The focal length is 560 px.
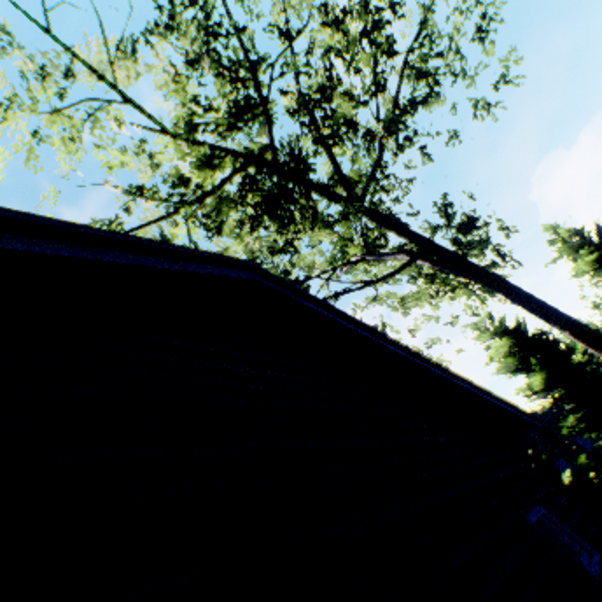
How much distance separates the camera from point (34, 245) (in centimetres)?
261

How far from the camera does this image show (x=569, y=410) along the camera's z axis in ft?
85.1

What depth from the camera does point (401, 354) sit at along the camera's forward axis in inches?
268

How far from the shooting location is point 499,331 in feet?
94.6

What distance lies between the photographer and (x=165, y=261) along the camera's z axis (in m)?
3.81

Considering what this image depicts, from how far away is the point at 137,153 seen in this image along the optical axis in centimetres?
1604

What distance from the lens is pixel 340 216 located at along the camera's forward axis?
20969 mm

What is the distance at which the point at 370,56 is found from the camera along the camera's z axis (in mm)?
18384
